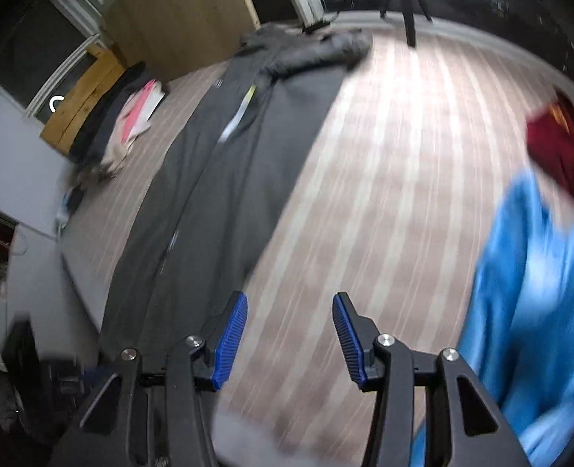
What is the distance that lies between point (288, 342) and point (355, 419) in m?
0.091

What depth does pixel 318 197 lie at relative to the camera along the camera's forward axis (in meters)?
0.220

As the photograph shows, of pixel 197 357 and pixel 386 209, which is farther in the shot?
pixel 386 209

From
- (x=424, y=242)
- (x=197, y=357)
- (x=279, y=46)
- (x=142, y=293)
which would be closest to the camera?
(x=197, y=357)

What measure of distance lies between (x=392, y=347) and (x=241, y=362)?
16.0 centimetres

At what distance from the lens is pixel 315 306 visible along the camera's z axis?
0.181 meters

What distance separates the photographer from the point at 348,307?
96 millimetres

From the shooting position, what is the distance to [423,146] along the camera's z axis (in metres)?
0.203

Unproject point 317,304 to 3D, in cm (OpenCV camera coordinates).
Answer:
(2.5, 5.8, 18.2)

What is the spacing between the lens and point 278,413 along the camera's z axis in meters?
0.152

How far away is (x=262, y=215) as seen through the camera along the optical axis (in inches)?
8.97

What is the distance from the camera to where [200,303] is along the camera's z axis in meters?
0.210

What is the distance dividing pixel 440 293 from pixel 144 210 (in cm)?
38.5

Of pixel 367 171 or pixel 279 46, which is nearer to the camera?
pixel 367 171

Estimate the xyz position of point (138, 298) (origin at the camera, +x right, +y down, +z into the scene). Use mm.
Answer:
(-201, 86, 252)

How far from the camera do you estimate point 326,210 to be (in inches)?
8.34

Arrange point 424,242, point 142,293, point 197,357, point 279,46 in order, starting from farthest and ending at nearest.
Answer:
1. point 279,46
2. point 142,293
3. point 424,242
4. point 197,357

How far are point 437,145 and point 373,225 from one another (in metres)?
0.126

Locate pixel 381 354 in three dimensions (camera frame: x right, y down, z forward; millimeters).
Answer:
(34, 43, 68)

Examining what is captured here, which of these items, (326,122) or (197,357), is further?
(326,122)

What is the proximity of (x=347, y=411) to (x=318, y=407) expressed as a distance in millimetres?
25

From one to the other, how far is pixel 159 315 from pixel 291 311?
158 mm

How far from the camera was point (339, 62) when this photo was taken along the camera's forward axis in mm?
289
